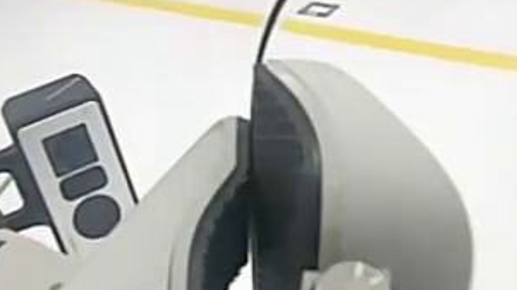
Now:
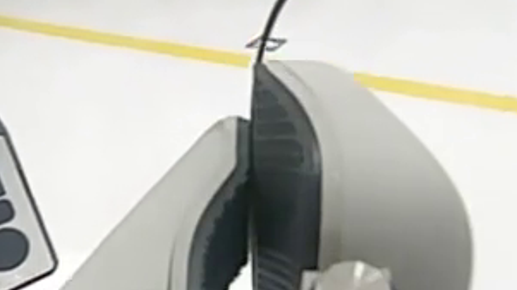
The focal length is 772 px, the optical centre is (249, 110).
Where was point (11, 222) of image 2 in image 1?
[103, 189]
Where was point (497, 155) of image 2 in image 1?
out of view
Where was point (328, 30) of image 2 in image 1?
out of view
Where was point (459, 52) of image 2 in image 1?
out of view
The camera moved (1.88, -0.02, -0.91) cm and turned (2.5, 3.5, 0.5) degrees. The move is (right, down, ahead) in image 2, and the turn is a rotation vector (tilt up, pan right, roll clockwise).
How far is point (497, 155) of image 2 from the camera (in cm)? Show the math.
Match in image 1: out of view, so can't triangulate
Estimated depth: about 201.2 cm
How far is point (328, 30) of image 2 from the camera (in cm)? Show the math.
Match in image 1: out of view, so can't triangulate
Estimated depth: about 283.4 cm
